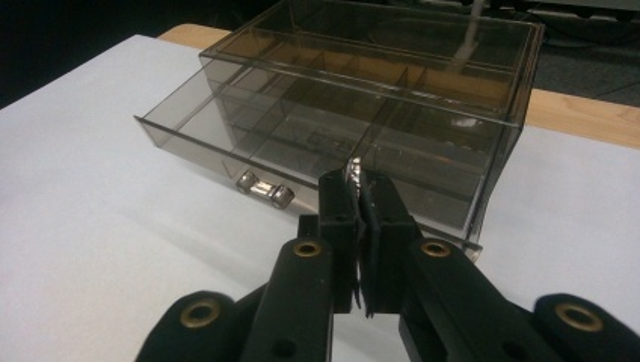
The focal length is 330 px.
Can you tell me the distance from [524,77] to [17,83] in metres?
0.960

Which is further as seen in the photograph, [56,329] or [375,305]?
[56,329]

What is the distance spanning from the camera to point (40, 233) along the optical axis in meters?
0.290

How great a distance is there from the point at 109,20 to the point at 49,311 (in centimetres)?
96.6

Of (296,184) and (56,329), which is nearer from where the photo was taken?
(296,184)

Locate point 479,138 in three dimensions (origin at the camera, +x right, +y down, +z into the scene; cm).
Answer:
(8.9, -2.4, 18.2)

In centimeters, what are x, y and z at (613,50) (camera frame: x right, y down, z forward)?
(134.0, -59.4, 148.8)

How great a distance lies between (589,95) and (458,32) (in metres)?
1.436

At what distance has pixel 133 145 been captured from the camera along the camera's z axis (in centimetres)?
36.0

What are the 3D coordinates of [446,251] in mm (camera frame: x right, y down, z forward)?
(28, 15, 71)

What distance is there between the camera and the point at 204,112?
0.876 feet

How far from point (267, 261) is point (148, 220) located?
0.394 feet

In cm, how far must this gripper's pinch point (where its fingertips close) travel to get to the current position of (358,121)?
11.7

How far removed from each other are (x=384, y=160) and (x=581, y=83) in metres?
1.610

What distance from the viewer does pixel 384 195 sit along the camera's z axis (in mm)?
91

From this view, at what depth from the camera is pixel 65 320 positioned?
235mm

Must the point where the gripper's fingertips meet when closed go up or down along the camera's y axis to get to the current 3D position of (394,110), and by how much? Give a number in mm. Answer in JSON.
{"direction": "up", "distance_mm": 50}

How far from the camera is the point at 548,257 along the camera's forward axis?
9.05 inches

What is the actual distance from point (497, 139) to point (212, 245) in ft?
0.710

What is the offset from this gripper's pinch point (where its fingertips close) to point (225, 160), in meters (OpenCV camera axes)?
(-0.065, -0.019, 0.086)

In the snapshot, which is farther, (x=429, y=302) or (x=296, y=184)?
(x=296, y=184)

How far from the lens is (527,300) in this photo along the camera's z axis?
21.3cm

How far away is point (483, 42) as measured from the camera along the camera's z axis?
0.262 m

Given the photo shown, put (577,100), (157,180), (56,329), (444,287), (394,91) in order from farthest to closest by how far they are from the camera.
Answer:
(577,100), (157,180), (56,329), (394,91), (444,287)

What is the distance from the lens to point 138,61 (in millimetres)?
492

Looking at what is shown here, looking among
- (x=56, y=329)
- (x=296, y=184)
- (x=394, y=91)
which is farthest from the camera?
(x=56, y=329)

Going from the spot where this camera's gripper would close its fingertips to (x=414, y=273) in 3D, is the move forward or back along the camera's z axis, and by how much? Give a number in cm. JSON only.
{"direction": "back", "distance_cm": 4.4}
